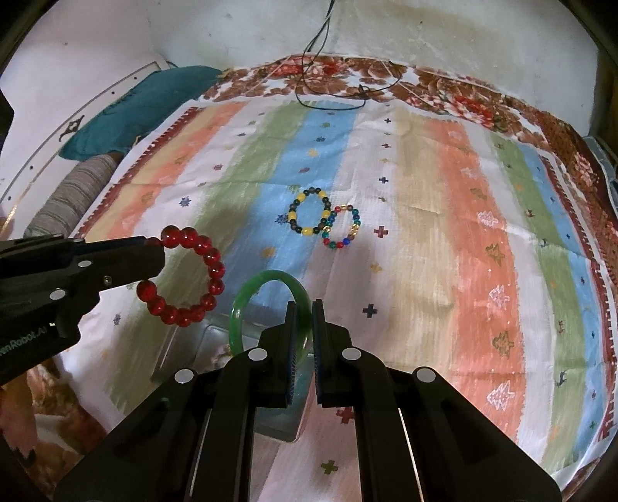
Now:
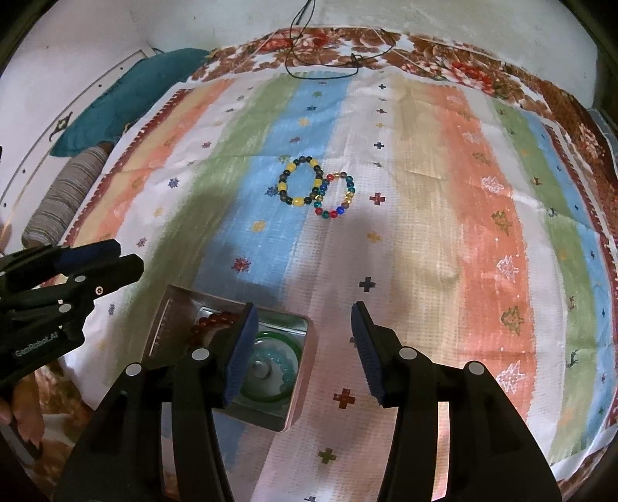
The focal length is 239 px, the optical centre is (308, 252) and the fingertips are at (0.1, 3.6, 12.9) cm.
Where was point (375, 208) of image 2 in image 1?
[378, 240]
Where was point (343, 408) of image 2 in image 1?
[345, 423]
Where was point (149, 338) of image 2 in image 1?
[162, 351]
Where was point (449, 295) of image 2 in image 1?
[444, 322]
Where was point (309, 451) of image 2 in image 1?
[311, 464]
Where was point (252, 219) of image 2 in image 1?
[262, 245]
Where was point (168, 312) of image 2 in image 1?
[180, 328]
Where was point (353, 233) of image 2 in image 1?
[357, 263]
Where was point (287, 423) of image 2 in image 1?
[298, 435]
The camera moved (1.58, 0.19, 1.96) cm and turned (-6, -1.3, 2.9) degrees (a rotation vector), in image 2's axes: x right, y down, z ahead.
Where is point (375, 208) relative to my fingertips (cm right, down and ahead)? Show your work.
Match in image 1: (378, 240)
Lens distortion: small
Without the rotation = (378, 240) rotated by (6, 1.3, -2.9) degrees = (383, 211)
Parallax in x = 383 - 375 = 8 px, too small to triangulate
Depth ~ 27.9 cm
Right of the camera ~ 8.1 cm
Down from the camera ~ -5.4 cm
From the fingertips = (right, down, depth) - fingertips = (8.1, -5.4, 27.9) - (0.1, 3.6, 12.9) = (8.0, -9.0, 15.0) cm
Would closing now pinch that exact spot? no
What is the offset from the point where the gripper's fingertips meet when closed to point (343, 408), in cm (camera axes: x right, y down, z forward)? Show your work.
Match in image 1: (345, 423)
Lens distortion: too large to triangulate
Depth ~ 17.9 cm
Right of the camera ~ 3.2 cm
Down from the camera ~ 14.0 cm
From the fingertips = (right, down, depth) - fingertips = (3.2, 14.0, 17.9) - (0.1, 3.6, 12.9) = (3.1, 10.4, 5.0) cm
Would closing now pinch that exact spot? no
